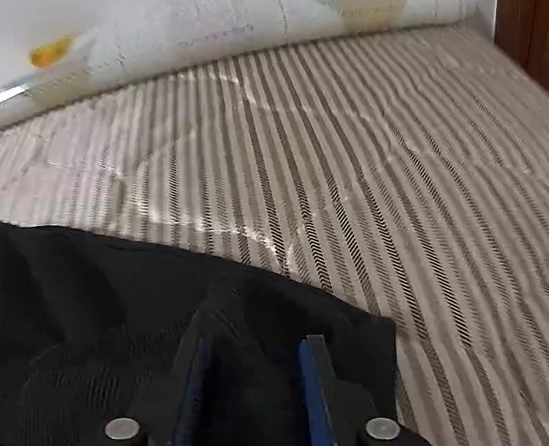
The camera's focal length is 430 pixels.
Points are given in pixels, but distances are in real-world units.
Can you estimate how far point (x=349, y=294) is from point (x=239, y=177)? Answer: Around 8.9 centimeters.
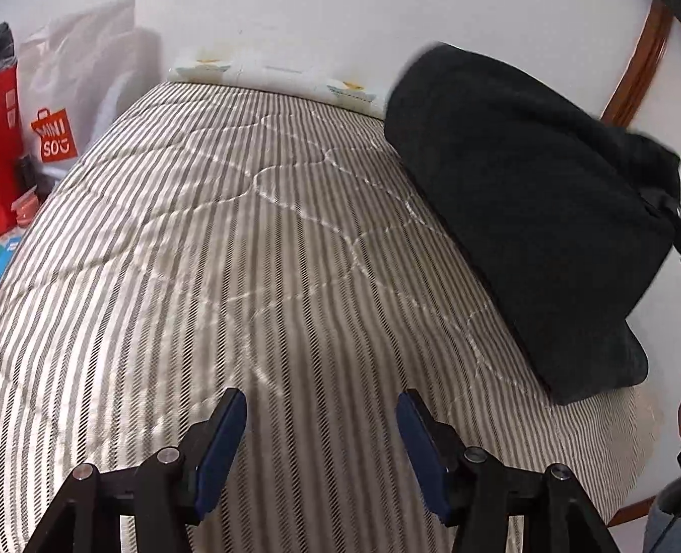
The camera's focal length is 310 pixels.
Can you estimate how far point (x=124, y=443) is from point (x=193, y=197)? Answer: Around 17.1 centimeters.
